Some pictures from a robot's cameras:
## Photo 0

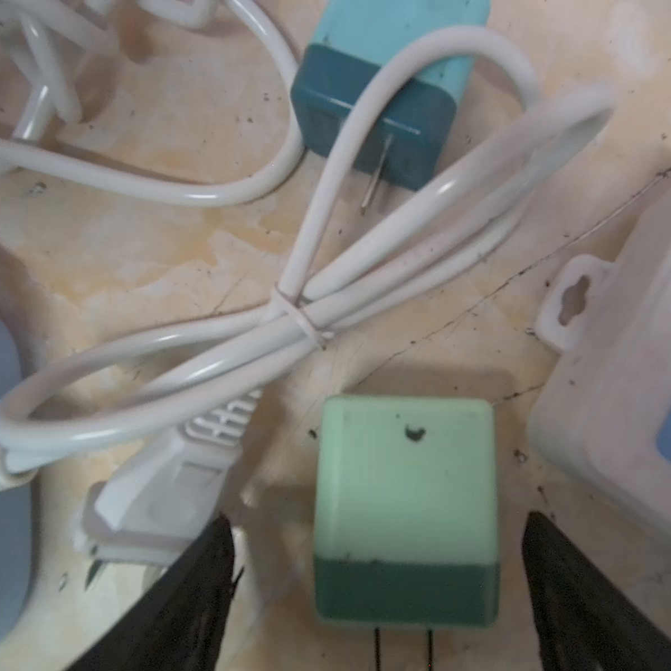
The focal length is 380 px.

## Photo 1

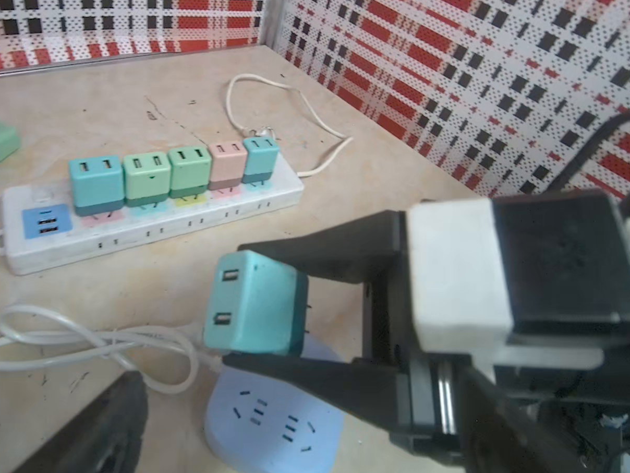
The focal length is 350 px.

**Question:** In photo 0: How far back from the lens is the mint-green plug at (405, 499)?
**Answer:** The picture puts the mint-green plug at (405, 499) at a depth of 3.3 inches.

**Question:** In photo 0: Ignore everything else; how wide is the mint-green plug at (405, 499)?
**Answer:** A grasp on the mint-green plug at (405, 499) requires a jaw opening of about 1.6 inches.

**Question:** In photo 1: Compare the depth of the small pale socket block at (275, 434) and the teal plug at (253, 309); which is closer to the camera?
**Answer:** Of the teal plug at (253, 309) and the small pale socket block at (275, 434), the one nearer the lens is the teal plug.

